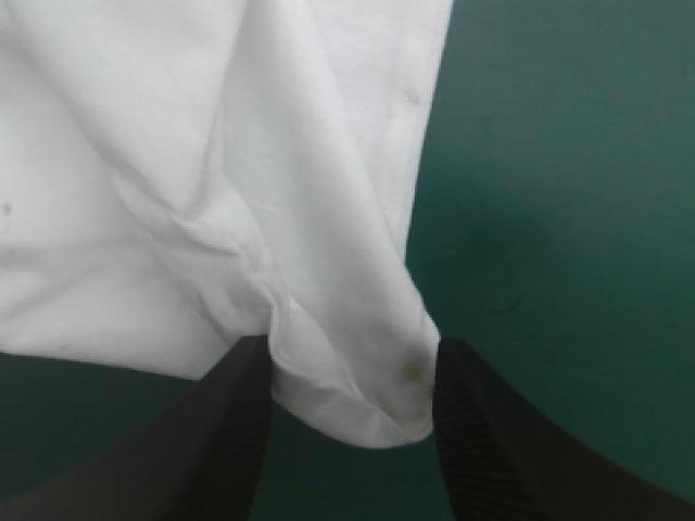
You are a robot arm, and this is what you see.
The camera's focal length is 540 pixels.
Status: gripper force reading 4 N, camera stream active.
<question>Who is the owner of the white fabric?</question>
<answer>The photo cannot show that.</answer>
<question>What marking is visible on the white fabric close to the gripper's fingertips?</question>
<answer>There is a small yellowish-brown spot on the fabric.</answer>
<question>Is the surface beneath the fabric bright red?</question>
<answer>No, it is dark green.</answer>
<question>what depth is the surface at (535, 114) at
Use cm. No need to be exact. Just the number.</question>
<answer>13</answer>
<question>What is the depth value of the point seen at (218, 163) in cm? No need to be exact. Just the number.</question>
<answer>12</answer>
<question>Order the surface at (571, 56) and the surface at (20, 456) by distance to the camera: which is closest?</question>
<answer>surface at (571, 56)</answer>
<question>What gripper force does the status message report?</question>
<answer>4 N</answer>
